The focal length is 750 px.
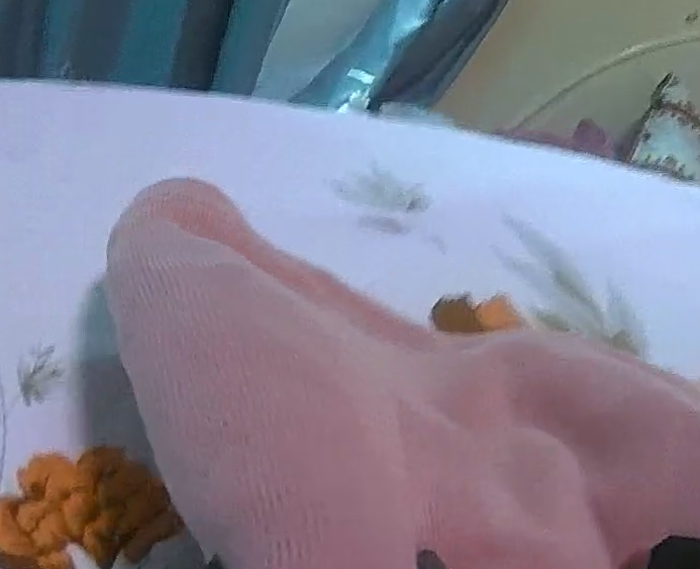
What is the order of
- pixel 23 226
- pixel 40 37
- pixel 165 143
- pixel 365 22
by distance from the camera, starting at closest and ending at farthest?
pixel 23 226 → pixel 165 143 → pixel 40 37 → pixel 365 22

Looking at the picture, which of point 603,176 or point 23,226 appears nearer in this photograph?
point 23,226

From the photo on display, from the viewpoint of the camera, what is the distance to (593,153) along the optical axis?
1.51m

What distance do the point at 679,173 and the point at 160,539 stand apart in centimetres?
134.9

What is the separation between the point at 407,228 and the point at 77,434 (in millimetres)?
221

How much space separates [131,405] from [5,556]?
0.07m

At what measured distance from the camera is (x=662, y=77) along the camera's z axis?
4.761ft

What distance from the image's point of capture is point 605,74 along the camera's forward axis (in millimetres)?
1430

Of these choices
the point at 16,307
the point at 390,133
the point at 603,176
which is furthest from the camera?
the point at 603,176

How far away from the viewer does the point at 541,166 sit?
0.54 meters

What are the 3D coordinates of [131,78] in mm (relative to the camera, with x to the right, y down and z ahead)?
(-367, -359, 1218)

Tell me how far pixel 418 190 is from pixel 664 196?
27.1 centimetres

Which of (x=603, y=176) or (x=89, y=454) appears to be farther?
(x=603, y=176)

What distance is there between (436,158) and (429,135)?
0.03 m

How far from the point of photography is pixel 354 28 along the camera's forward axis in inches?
52.65

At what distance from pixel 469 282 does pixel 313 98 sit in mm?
998

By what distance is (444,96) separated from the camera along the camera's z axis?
1.39 metres

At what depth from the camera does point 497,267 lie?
0.40 meters

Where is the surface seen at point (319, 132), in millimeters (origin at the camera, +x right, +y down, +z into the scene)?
(-18, -94, 461)

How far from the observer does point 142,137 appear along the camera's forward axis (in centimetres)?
40.0

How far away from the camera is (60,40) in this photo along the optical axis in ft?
3.81

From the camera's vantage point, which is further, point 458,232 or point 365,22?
point 365,22

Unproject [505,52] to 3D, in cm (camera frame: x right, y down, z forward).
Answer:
(29.4, -44.8, 137.1)
